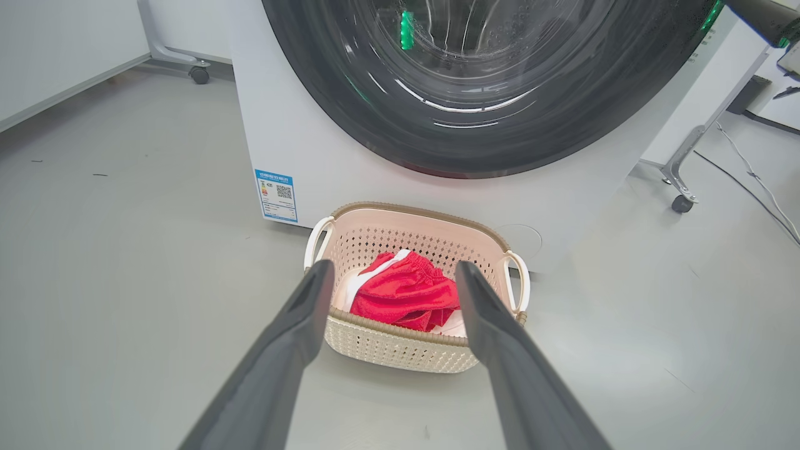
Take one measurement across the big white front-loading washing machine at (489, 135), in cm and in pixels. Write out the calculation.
Actual size ≈ 56.2 cm
Edge pixels: (246, 135), (654, 135)
Size in the image = 654 − 246 = 408 px
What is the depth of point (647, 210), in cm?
96.8
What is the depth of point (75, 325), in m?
0.339
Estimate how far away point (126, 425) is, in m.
0.295
